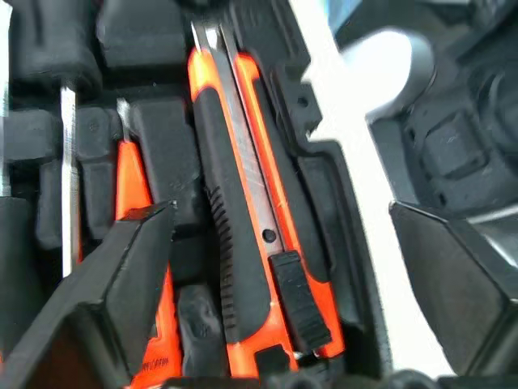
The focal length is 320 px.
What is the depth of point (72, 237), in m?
0.11
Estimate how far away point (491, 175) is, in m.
0.28
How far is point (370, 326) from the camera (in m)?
0.11
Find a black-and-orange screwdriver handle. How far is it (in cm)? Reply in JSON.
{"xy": [297, 226], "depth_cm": 11.6}
